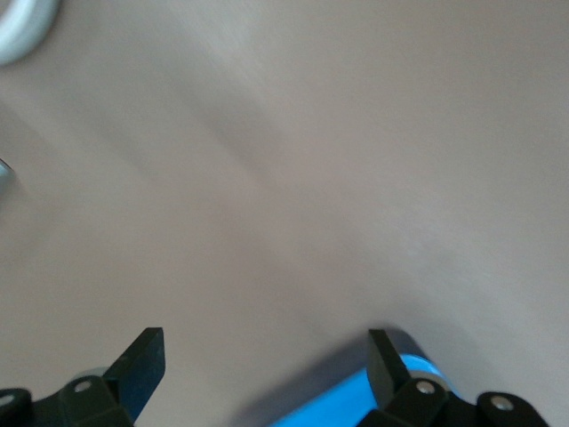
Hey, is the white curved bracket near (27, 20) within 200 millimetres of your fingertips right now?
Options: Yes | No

No

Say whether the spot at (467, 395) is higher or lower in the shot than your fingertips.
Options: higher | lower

lower

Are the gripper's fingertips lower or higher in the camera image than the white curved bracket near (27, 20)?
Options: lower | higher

lower

